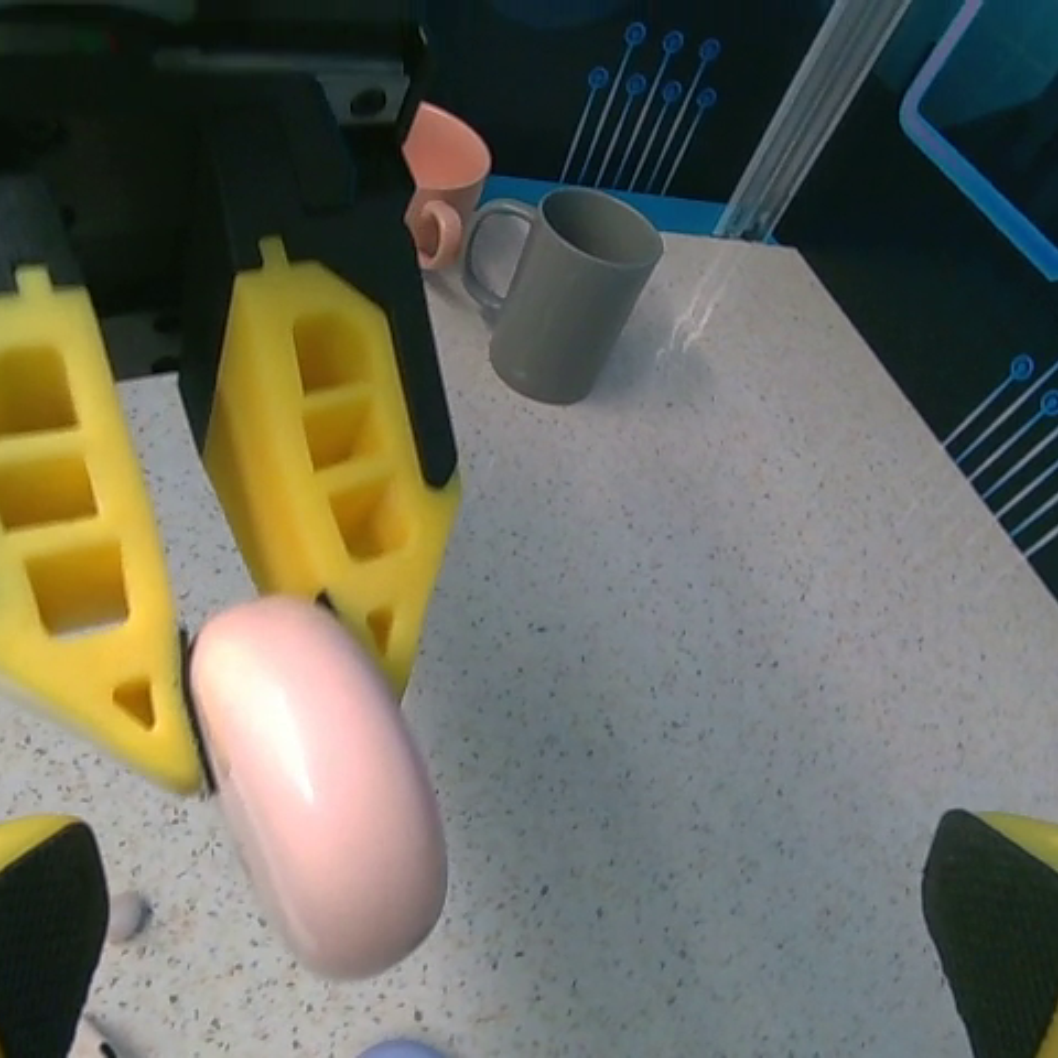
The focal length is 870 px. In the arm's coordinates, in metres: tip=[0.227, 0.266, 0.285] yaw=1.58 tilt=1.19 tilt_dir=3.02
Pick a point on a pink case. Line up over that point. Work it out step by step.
Pink case: at (325, 783)
Where the gripper would land: below the picture
Offset right in the picture ≈ -0.021 m
Offset up in the picture ≈ 0.005 m
Picture right, in the arm's axes = (cos(yaw), sin(yaw)) = (cos(1.58), sin(1.58)) = (-0.009, 1.000)
Picture up, in the arm's axes = (-sin(yaw), cos(yaw)) = (-1.000, -0.009)
Move = offset right * picture right + offset up * picture up = -0.021 * (-0.009, 1.000) + 0.005 * (-1.000, -0.009) = (-0.005, -0.021) m
New position = tip + move = (0.227, 0.266) + (-0.005, -0.021) = (0.222, 0.245) m
Length of the move = sqrt((-0.005)^2 + (-0.021)^2) = 0.022 m
Lined up to begin with (within 0.02 m)? 0.022 >= 0.02, so no
